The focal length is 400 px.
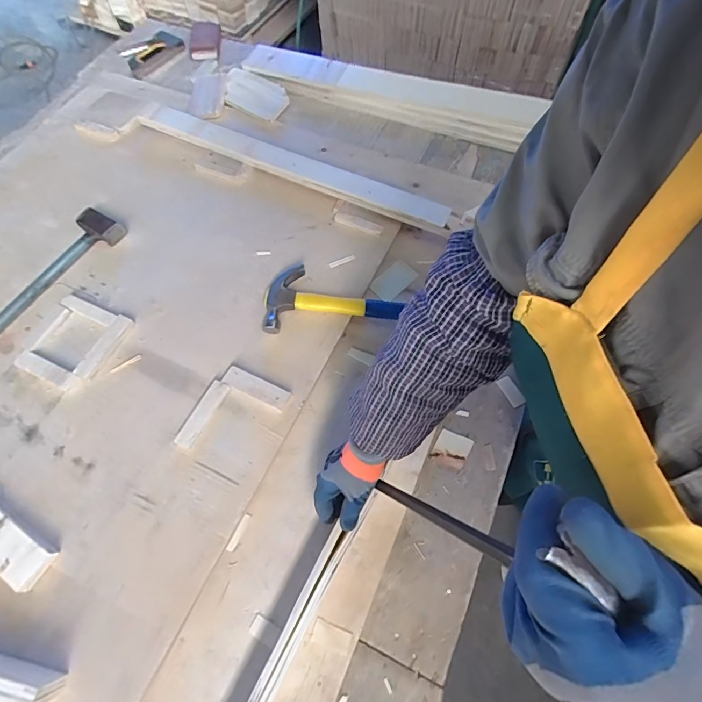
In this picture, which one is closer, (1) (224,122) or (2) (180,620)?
(2) (180,620)

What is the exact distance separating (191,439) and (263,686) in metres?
0.32

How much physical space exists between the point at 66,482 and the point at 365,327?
514 millimetres

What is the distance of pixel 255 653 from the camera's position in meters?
0.51

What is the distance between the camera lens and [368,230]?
760mm

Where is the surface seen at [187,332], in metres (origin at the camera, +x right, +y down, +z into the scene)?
(-0.281, -0.032, 0.680)

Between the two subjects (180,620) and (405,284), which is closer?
(180,620)

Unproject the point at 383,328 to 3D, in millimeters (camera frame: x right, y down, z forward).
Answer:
(58, -40, 702)

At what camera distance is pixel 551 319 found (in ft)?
0.80

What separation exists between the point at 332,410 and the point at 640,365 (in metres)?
0.48

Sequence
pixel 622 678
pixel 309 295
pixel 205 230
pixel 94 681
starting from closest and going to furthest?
pixel 622 678
pixel 94 681
pixel 309 295
pixel 205 230

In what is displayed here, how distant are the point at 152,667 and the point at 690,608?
1.901 feet

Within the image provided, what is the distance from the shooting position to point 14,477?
1.905 feet

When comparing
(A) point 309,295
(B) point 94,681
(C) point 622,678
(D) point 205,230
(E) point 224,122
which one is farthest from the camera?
(E) point 224,122

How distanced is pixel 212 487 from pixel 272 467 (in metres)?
0.09

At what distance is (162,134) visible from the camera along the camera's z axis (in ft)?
2.87

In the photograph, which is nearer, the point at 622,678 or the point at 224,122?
the point at 622,678

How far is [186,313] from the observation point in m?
0.70

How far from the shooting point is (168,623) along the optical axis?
508mm

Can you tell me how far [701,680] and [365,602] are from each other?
0.45 meters

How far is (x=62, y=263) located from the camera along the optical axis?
2.350 feet

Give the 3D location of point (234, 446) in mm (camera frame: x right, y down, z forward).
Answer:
(-177, 145, 600)

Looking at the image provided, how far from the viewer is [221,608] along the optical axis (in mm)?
531
